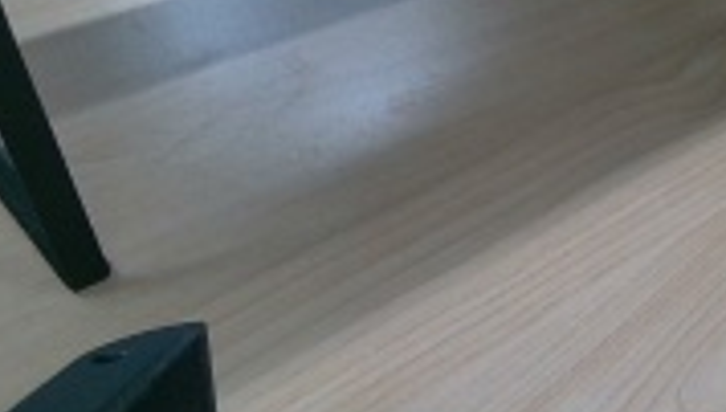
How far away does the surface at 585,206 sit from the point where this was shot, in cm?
37.5cm
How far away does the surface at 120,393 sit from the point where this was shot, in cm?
8.0cm
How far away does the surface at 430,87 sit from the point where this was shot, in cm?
46.1cm
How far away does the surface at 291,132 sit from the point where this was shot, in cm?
43.3cm
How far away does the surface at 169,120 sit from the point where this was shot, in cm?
44.8cm
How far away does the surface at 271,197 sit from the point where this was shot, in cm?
39.3cm
